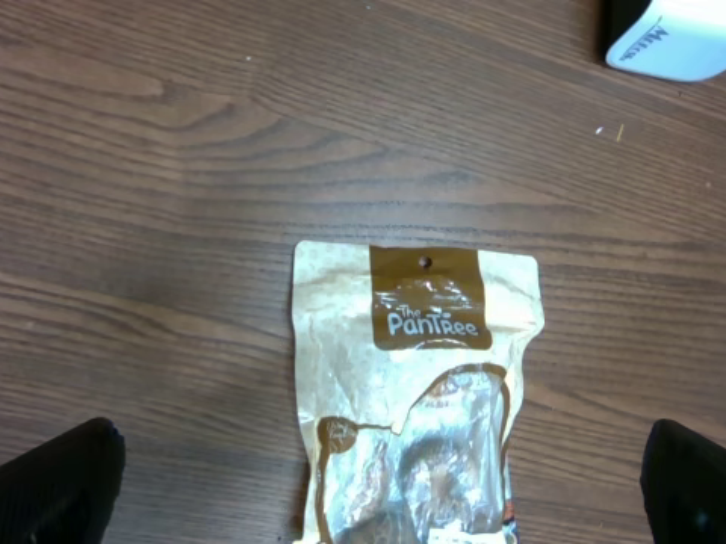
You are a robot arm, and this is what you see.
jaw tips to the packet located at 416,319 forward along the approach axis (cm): 18
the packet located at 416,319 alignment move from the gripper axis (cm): right 2; down 8
